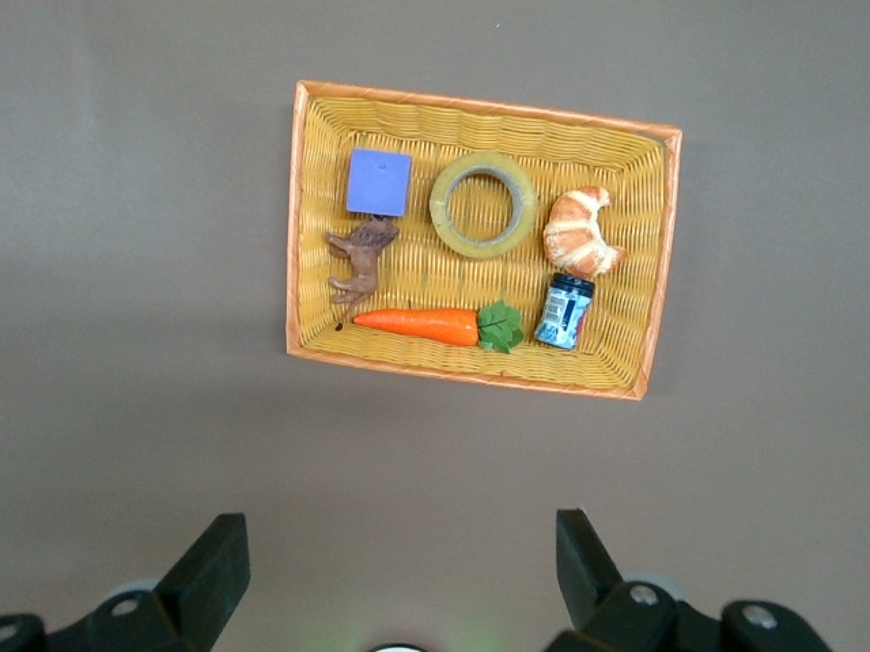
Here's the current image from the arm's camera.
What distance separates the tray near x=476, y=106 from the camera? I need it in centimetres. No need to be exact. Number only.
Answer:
51
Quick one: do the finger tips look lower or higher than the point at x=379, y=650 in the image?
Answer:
higher
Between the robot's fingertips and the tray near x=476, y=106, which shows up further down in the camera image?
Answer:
the robot's fingertips
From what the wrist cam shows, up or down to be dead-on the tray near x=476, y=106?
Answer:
up
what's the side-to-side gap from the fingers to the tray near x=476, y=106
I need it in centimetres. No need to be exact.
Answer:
5 right
